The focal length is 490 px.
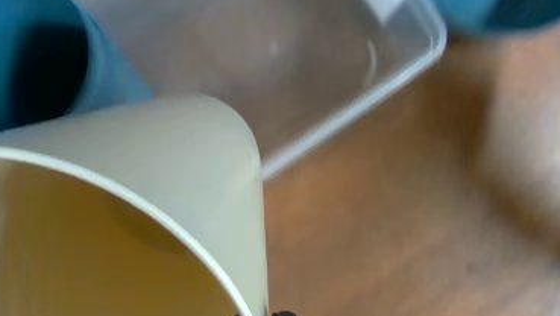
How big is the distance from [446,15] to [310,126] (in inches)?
5.87

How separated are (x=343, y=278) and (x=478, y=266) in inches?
4.88

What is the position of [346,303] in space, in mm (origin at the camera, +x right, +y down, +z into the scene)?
(60, 132, 447)

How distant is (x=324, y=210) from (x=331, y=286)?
0.069 m

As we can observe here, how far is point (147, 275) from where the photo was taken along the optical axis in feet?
0.568

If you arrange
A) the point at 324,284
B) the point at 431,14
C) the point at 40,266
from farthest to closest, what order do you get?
the point at 324,284 → the point at 431,14 → the point at 40,266

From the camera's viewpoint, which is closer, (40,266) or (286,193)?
(40,266)

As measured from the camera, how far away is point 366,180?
1.488ft

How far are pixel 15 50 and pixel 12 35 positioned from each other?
1.3cm

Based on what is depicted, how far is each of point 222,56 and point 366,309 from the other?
0.871 ft

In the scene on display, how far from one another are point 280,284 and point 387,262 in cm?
10.0

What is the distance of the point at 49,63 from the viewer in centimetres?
34.4

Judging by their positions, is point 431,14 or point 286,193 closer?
point 431,14

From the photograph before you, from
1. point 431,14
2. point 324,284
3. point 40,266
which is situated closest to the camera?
point 40,266

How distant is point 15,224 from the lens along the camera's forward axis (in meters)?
0.141

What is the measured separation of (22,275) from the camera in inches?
5.62

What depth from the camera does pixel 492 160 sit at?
457 mm

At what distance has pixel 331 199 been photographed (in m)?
0.452

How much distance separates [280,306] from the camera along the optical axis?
44.5 cm

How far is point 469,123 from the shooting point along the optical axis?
1.503 ft

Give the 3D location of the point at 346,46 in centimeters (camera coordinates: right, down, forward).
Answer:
(6.1, -10.3, 45.8)

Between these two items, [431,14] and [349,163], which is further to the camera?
[349,163]

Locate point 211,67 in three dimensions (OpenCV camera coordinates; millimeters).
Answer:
(-63, -83, 455)
